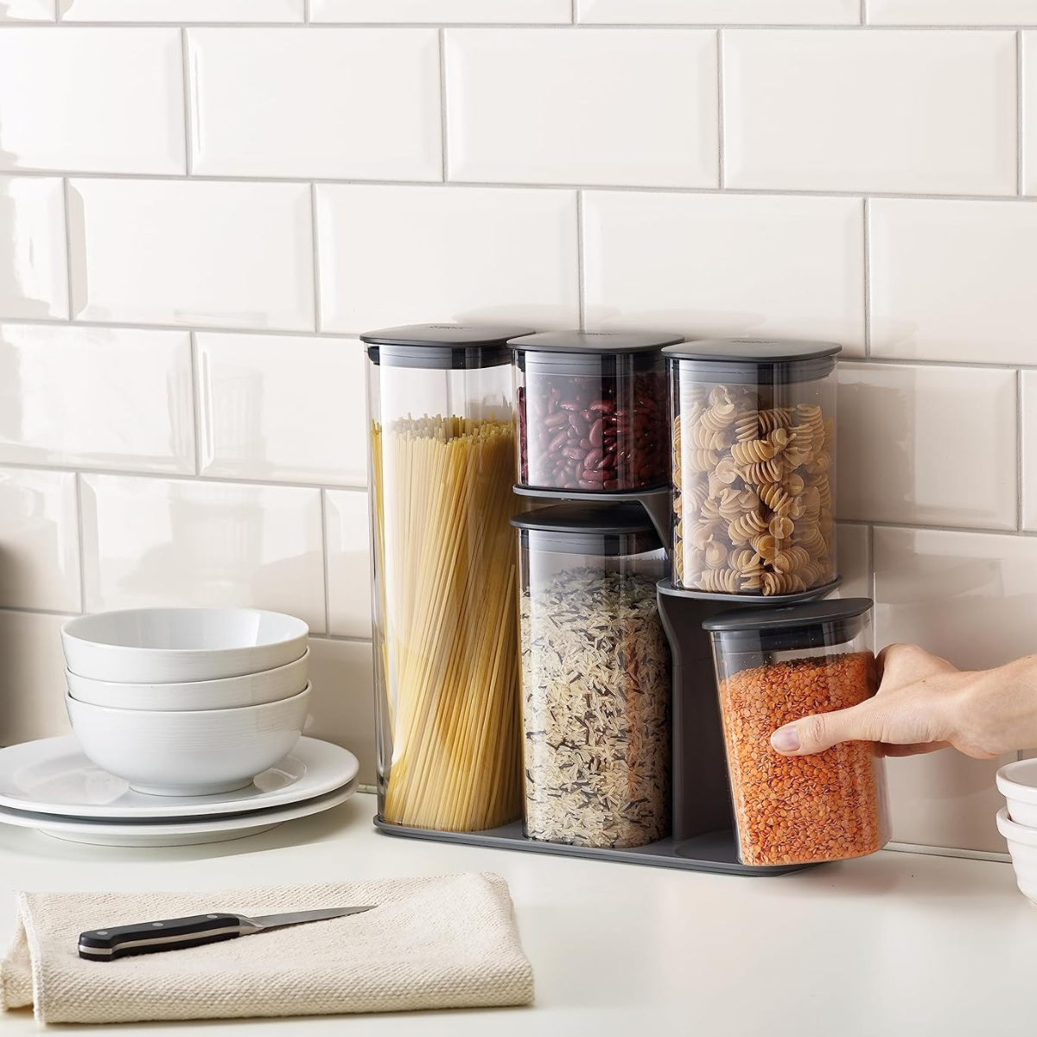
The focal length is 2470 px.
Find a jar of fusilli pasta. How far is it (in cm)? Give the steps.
Position in the image: (752, 466)
Endpoints: (752, 339), (753, 592)
Apparent size = sqrt((753 - 752)^2 + (592 - 339)^2) = 253 px
Actual size ≈ 15.4 cm
Distance from the camera = focal length * actual size / apparent size = 2470 * 15.4 / 253 = 150.3 cm
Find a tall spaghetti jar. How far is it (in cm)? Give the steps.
Position in the image: (442, 574)
Endpoints: (439, 325), (451, 830)
Apparent size = sqrt((451 - 439)^2 + (830 - 325)^2) = 505 px
Actual size ≈ 33.1 cm
Distance from the camera = focal length * actual size / apparent size = 2470 * 33.1 / 505 = 161.9 cm
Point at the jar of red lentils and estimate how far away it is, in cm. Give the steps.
Position in the image: (783, 695)
Endpoints: (785, 606), (812, 862)
Apparent size = sqrt((812 - 785)^2 + (862 - 606)^2) = 257 px
Actual size ≈ 15.8 cm
Distance from the camera = focal length * actual size / apparent size = 2470 * 15.8 / 257 = 151.9 cm
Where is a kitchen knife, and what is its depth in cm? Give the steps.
Position in the image: (191, 932)
Endpoints: (79, 948), (375, 904)
Apparent size = sqrt((375 - 79)^2 + (948 - 904)^2) = 299 px
Actual size ≈ 17.1 cm
Distance from the camera = focal length * actual size / apparent size = 2470 * 17.1 / 299 = 141.3 cm
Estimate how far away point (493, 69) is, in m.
1.661
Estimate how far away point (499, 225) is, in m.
1.678
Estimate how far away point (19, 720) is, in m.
1.906
